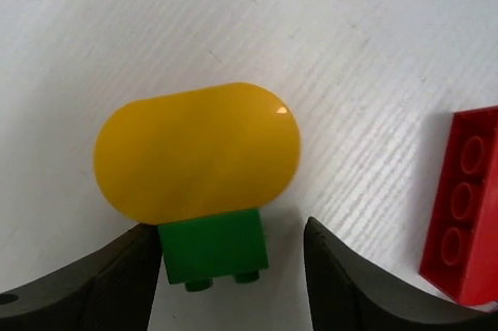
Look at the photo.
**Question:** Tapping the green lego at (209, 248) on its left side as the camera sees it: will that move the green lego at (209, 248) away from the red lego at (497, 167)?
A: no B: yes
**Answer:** A

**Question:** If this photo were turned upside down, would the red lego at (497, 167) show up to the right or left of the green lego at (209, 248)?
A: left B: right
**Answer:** A

